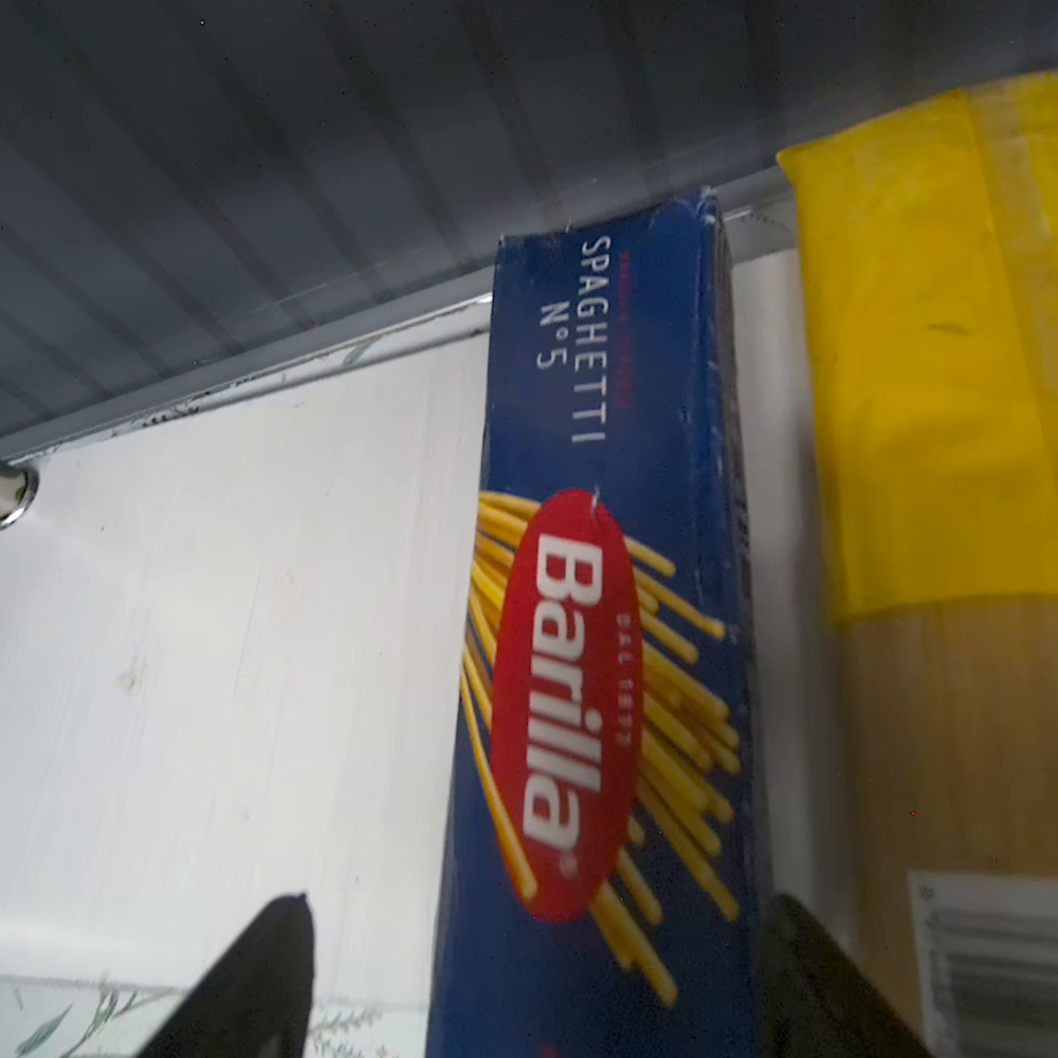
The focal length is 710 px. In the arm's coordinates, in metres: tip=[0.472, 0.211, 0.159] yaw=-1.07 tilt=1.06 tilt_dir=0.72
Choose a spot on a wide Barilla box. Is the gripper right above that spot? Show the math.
Wide Barilla box: at (595, 1032)
Going straight down, the gripper lands at: (609, 950)
Offset right in the image ≈ -0.004 m
Offset up in the image ≈ -0.011 m
Image right, in the arm's axes = (cos(yaw), sin(yaw)) = (cos(-1.07), sin(-1.07)) = (0.480, -0.877)
Image up, in the arm's axes = (-sin(yaw), cos(yaw)) = (0.877, 0.480)
Move = offset right × image right + offset up × image up = -0.004 × (0.480, -0.877) + (-0.011) × (0.877, 0.480) = (-0.012, -0.002) m
Target = tip + move = (0.472, 0.211) + (-0.012, -0.002) = (0.460, 0.209) m
Length of the move = √((-0.012)² + (-0.002)²) = 0.012 m
Lined up (within 0.02 m)? 0.012 < 0.02, so yes
